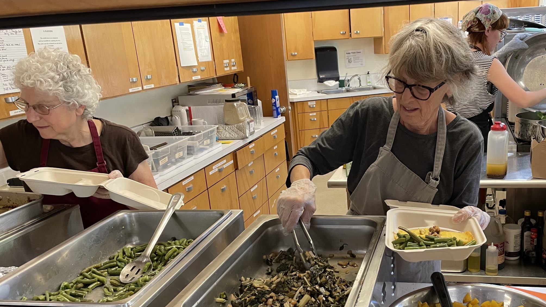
1. Give an estimate of the distance between point x=61, y=72 and the metal serving pan located at x=257, y=268.
Measured point to point, point x=61, y=72 and the metal serving pan located at x=257, y=268 are 2.9 feet apart.
2. Where along the depth axis is the open takeout container located at x=90, y=186, counting from the camera?
From the viewpoint of this photo, the open takeout container located at x=90, y=186 is 5.4 feet away.
3. What depth would a depth sensor at the camera report for the metal serving pan located at x=257, y=268?
The estimated depth of the metal serving pan located at x=257, y=268 from the camera is 5.0 feet.
4. how far apart the open takeout container located at x=90, y=186 and point x=60, y=275
The distance of the open takeout container located at x=90, y=186 from point x=60, y=275 is about 0.9 feet.
5. What depth would a depth sensor at the camera report for point x=67, y=280?
The camera is separated from point x=67, y=280 by 4.8 feet.
6. From the camera's point of view, which is nearer: point x=61, y=72 or point x=425, y=104?
From the camera's viewpoint, the closer of point x=61, y=72 and point x=425, y=104 is point x=425, y=104.
